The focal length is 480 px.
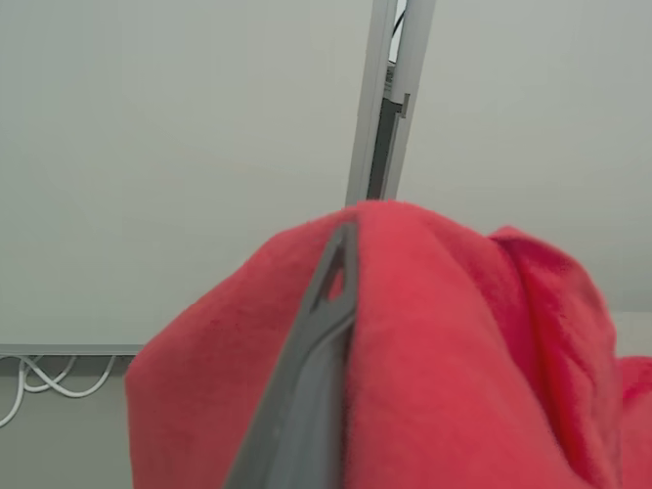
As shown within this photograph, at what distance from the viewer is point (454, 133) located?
2.181 ft

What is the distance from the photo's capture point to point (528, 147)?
0.686 m

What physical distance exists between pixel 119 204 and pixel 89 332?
220mm

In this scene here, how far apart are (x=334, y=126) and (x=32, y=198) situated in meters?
0.405

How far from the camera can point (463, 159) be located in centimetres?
68.5

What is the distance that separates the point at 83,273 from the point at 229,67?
360 mm

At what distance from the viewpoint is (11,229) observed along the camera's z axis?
66.7 centimetres

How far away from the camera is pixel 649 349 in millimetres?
411

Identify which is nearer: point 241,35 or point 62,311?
point 241,35

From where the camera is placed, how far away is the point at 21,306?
0.725 meters

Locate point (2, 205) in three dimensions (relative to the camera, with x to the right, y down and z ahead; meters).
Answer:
(-0.421, -0.051, 0.650)

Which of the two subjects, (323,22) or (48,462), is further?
(48,462)

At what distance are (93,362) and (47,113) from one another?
43.5 centimetres

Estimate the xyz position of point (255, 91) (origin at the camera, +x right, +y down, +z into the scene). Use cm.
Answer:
(-9.1, -19.6, 61.2)

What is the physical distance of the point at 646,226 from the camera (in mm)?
779

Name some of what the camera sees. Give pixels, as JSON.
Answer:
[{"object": "fabric", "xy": [490, 414]}]

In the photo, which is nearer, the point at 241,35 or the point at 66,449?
the point at 241,35

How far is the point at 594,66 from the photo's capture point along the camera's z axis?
63.5 centimetres
